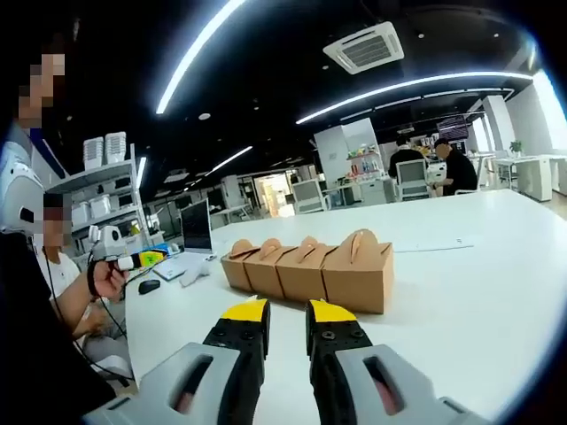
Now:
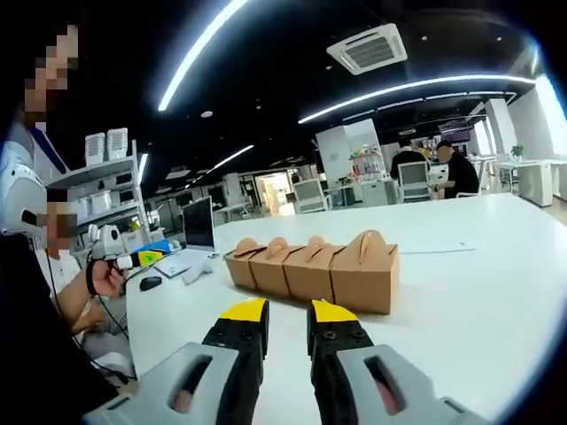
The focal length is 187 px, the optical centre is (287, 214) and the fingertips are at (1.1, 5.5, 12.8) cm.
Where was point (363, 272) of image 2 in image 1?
[356, 271]
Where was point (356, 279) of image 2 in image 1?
[348, 278]
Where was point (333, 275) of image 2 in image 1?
[325, 275]
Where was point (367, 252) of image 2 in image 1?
[359, 251]
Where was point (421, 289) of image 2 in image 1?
[418, 286]
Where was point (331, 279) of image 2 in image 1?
[323, 279]
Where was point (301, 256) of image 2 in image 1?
[294, 256]
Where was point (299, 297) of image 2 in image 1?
[292, 297]
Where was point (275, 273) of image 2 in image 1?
[268, 274]
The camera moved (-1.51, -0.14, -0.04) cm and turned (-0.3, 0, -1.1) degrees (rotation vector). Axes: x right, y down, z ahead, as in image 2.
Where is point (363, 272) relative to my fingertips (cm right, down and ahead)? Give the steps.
Same point in image 1: (356, 271)
Lens distortion: small
Without the rotation = (356, 271) rotated by (0.3, 0, 1.1) degrees = (355, 271)
Parallax in x = 355 - 363 = -8 px, too small to triangulate
Depth: about 23.8 cm
Right of the camera: about 10.7 cm
Down from the camera: about 8.2 cm
From the fingertips = (right, down, depth) - fingertips = (10.7, 8.2, 23.8) - (1.1, 5.5, 12.8) = (9.6, 2.7, 11.0) cm
Would closing now pinch that exact spot? no
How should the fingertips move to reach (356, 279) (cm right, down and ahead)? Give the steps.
Same point in image 1: (348, 278)
Lens distortion: small
Without the rotation = (348, 278) rotated by (0.3, 0, 1.1) degrees = (347, 278)
Parallax in x = 347 - 356 = -9 px, too small to triangulate
Depth: about 24.8 cm
Right of the camera: about 10.1 cm
Down from the camera: about 9.5 cm
From the fingertips = (right, down, depth) - fingertips = (10.1, 9.5, 24.8) - (1.1, 5.5, 12.8) = (9.0, 4.0, 12.0) cm
Would closing now pinch that exact spot? no
